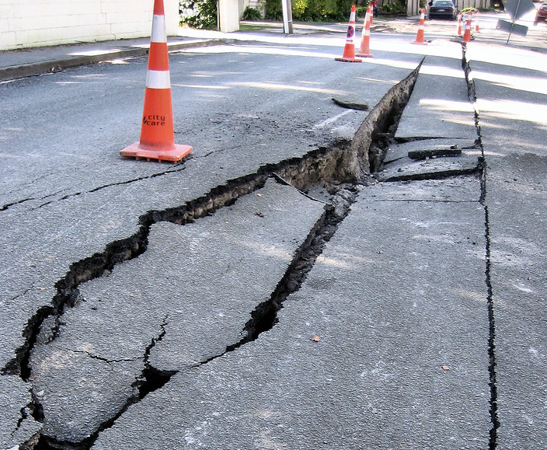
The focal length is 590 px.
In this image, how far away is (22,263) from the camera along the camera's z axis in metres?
2.94

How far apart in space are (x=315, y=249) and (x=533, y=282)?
1.22 metres

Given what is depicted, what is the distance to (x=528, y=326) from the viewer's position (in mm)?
2751

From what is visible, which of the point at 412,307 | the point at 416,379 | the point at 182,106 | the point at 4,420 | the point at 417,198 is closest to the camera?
the point at 4,420

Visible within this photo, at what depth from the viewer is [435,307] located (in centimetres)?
290

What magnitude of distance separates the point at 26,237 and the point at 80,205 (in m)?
0.52

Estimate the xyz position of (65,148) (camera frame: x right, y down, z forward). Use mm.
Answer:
(-1714, -628, 4870)

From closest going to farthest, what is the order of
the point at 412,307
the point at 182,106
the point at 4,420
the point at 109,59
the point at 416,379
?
the point at 4,420 < the point at 416,379 < the point at 412,307 < the point at 182,106 < the point at 109,59

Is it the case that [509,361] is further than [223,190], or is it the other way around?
[223,190]

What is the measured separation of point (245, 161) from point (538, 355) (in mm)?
2736

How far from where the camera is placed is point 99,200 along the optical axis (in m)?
3.76

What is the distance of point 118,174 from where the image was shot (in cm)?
425

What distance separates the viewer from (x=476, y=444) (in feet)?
6.54

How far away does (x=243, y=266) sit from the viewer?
3.16 metres

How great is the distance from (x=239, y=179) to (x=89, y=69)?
693 centimetres

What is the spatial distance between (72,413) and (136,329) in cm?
54

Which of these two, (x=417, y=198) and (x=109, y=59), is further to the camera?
(x=109, y=59)

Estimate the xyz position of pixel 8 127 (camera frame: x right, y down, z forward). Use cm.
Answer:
(-247, -91, 552)

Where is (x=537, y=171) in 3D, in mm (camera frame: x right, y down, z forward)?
(2313, -470, 5184)

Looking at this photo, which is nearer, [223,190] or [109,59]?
[223,190]

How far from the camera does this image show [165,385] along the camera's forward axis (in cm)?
219

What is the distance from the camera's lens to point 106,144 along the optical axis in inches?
197

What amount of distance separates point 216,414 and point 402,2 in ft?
194
